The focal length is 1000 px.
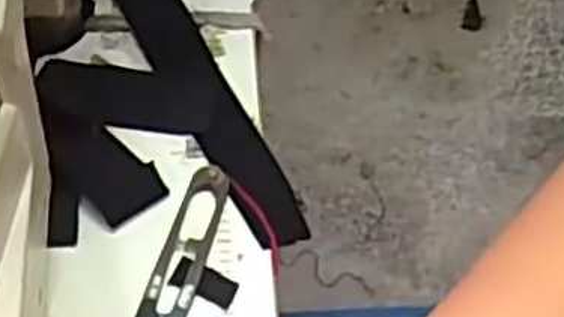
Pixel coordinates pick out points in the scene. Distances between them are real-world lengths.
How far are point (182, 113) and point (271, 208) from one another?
0.217 feet

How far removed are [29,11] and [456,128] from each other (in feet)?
3.743

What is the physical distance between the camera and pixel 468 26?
1735 mm

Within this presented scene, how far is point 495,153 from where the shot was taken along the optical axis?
152.8 centimetres

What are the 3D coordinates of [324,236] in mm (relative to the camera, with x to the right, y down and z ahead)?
(60, 111, 1434)

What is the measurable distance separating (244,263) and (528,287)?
0.436ft

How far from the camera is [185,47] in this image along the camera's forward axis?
52.0cm

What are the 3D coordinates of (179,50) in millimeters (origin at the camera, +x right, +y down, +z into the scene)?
(-53, -56, 517)

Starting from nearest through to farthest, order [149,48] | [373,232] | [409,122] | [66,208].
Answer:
1. [66,208]
2. [149,48]
3. [373,232]
4. [409,122]

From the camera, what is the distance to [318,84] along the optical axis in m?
1.645

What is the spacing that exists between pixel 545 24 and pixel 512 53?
9.0 cm

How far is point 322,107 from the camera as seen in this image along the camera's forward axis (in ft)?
5.275

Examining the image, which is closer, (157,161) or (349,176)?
(157,161)

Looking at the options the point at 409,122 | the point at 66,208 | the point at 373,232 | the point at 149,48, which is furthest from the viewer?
the point at 409,122

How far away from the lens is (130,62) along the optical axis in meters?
0.512

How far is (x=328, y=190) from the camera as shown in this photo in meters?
1.474

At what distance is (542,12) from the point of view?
5.663 ft

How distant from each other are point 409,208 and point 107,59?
99.9cm

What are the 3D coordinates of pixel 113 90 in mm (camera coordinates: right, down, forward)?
(-85, -34, 499)

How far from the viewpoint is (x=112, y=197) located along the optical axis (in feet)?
1.539

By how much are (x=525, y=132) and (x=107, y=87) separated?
115.6 centimetres

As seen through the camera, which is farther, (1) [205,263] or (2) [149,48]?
(2) [149,48]

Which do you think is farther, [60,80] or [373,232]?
[373,232]
